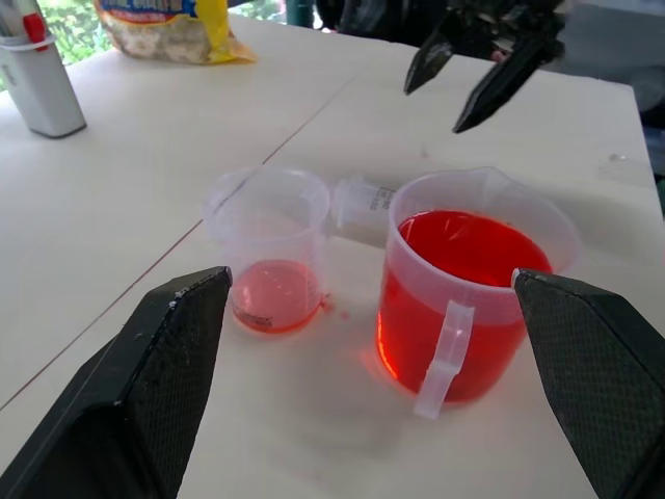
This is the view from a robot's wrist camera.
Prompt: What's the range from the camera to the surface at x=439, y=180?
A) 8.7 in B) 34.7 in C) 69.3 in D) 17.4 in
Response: A) 8.7 in

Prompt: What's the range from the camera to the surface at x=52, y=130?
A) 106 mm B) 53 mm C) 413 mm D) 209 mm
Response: C) 413 mm

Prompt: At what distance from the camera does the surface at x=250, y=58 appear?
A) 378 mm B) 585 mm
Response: B) 585 mm

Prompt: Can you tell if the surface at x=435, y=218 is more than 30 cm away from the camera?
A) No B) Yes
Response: A) No

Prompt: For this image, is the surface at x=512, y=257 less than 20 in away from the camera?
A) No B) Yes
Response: B) Yes

